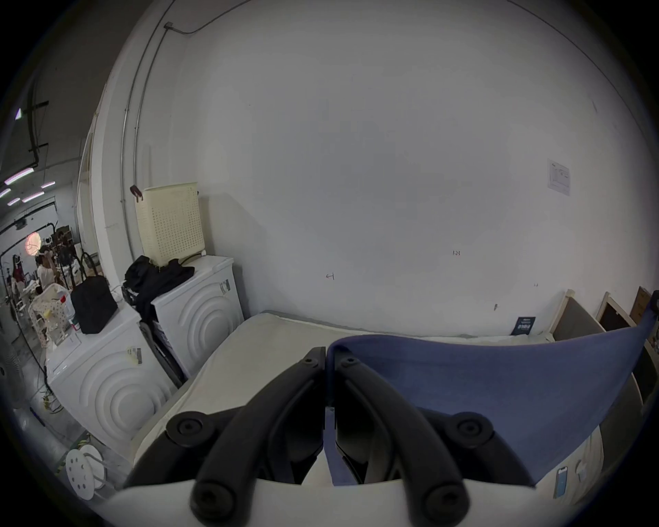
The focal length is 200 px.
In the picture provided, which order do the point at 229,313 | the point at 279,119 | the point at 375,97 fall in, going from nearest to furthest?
the point at 375,97, the point at 279,119, the point at 229,313

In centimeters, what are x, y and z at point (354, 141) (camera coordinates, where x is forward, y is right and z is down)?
(79.5, 11.6, -58.0)

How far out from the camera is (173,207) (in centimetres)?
85.5

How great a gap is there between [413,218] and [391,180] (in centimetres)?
20.0

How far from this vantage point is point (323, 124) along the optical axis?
2.632 ft

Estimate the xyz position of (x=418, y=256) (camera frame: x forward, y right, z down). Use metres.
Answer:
(0.893, 0.437, -0.037)

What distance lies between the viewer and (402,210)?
84.6cm

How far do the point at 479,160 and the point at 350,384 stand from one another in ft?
3.398

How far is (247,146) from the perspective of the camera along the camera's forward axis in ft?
3.130

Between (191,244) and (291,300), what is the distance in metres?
0.750

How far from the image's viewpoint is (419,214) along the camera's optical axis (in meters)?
0.827

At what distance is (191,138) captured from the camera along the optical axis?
1.037m

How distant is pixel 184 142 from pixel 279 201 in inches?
42.52

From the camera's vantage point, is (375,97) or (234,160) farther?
(234,160)

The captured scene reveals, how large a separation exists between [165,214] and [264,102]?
0.851m

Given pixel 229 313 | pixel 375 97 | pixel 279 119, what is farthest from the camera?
pixel 229 313

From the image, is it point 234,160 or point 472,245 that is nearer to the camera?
point 472,245

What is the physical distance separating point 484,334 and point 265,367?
122.3 cm

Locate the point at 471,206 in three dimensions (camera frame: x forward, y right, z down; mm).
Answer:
(732, 663, -270)

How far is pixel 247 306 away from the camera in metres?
1.380

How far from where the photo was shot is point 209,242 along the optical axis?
4.272 feet

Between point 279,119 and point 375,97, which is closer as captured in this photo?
point 375,97

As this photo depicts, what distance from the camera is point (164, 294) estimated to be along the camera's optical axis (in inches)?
26.43
